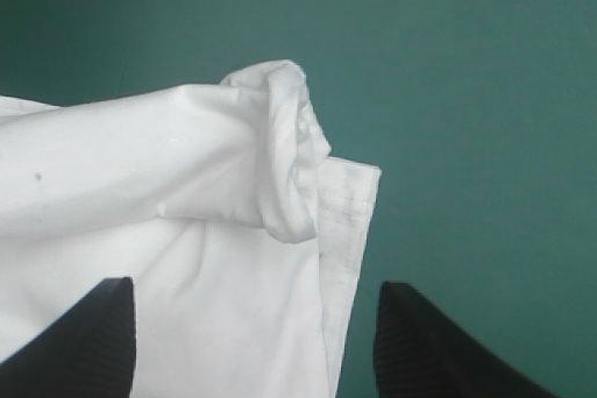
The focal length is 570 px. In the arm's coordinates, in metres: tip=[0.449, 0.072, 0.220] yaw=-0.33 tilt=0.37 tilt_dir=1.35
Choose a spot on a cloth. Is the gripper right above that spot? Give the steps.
Cloth: at (201, 191)
Spot straight below the gripper: (262, 247)
Offset right in the picture ≈ -0.023 m
Offset up in the picture ≈ 0.024 m
Picture right, in the arm's axes = (cos(yaw), sin(yaw)) = (cos(-0.33), sin(-0.33)) = (0.946, -0.324)
Picture up, in the arm's axes = (-sin(yaw), cos(yaw)) = (0.324, 0.946)
Move = offset right × picture right + offset up × picture up = -0.023 × (0.946, -0.324) + 0.024 × (0.324, 0.946) = (-0.014, 0.030) m
Target = tip + move = (0.449, 0.072) + (-0.014, 0.030) = (0.435, 0.102) m
Length of the move = √((-0.014)² + 0.030²) = 0.033 m
Lined up (within 0.02 m)? 0.033 ≥ 0.02, so no
